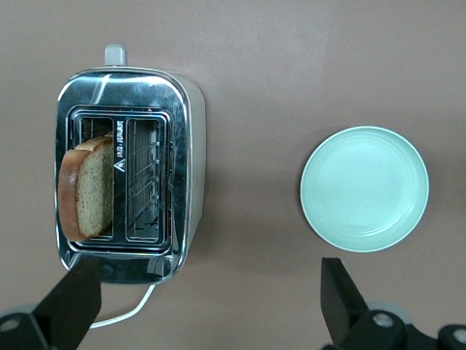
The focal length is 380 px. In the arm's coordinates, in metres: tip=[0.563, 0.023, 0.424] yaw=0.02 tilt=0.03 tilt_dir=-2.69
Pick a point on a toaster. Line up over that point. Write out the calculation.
Toaster: pixel (150, 109)
Spot straight below the gripper: (238, 136)
Gap right in the picture ~ -0.089 m
Gap up in the picture ~ 0.055 m
Picture right, in the arm's axes = (cos(yaw), sin(yaw)) = (cos(0.02), sin(0.02)) = (1.000, 0.020)
Picture up, in the arm's axes = (-sin(yaw), cos(yaw)) = (-0.020, 1.000)
Move = gap right * picture right + gap up * picture up = -0.089 * (1.000, 0.020) + 0.055 * (-0.020, 1.000) = (-0.090, 0.053) m
New position = tip + move = (0.563, 0.023) + (-0.090, 0.053) = (0.473, 0.076) m
Length of the move = sqrt((-0.090)**2 + 0.053**2) = 0.104 m
Already lined up (within 0.02 m)? 0.104 >= 0.02, so no
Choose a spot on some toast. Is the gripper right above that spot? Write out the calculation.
Toast: pixel (85, 170)
Spot straight below the gripper: (238, 136)
Gap right in the picture ~ -0.151 m
Gap up in the picture ~ -0.005 m
Picture right, in the arm's axes = (cos(yaw), sin(yaw)) = (cos(0.02), sin(0.02)) = (1.000, 0.020)
Picture up, in the arm's axes = (-sin(yaw), cos(yaw)) = (-0.020, 1.000)
Move = gap right * picture right + gap up * picture up = -0.151 * (1.000, 0.020) + (-0.005) * (-0.020, 1.000) = (-0.151, -0.008) m
New position = tip + move = (0.563, 0.023) + (-0.151, -0.008) = (0.412, 0.015) m
Length of the move = sqrt((-0.151)**2 + (-0.008)**2) = 0.151 m
Lined up (within 0.02 m)? 0.151 >= 0.02, so no
